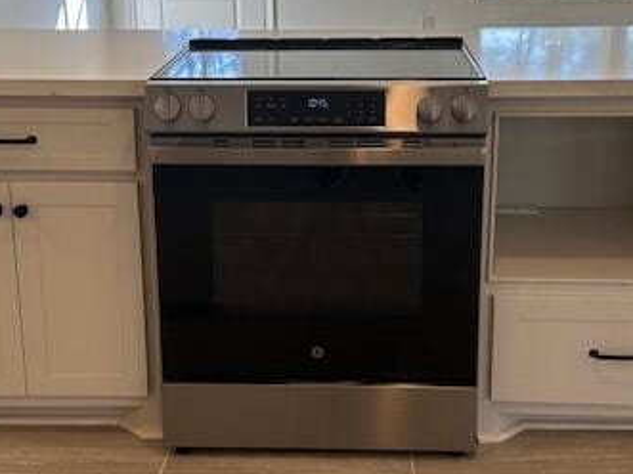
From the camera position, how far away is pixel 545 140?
2.40 metres

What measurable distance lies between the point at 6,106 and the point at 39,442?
0.80 metres

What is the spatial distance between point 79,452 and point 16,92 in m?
0.84

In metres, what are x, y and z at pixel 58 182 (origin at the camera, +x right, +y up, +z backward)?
(-0.56, 0.12, -2.03)

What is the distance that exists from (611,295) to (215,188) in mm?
899

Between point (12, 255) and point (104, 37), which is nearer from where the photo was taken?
point (12, 255)

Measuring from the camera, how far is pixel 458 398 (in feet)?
6.79

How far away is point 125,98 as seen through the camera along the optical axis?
76.5 inches

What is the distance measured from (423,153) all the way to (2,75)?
0.90m

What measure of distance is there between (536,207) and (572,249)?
28cm

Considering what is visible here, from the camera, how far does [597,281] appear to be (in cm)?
206

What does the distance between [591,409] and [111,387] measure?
110cm

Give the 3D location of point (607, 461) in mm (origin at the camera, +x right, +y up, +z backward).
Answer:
(648, -499, -2123)

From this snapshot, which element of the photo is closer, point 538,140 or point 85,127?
point 85,127

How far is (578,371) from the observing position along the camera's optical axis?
213cm

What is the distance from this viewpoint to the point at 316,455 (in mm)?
2149

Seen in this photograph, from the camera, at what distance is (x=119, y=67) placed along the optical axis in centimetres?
205

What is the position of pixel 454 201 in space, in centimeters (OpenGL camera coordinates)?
(28, 7, -191)

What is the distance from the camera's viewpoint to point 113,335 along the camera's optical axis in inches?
83.8

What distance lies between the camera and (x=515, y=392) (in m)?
2.15
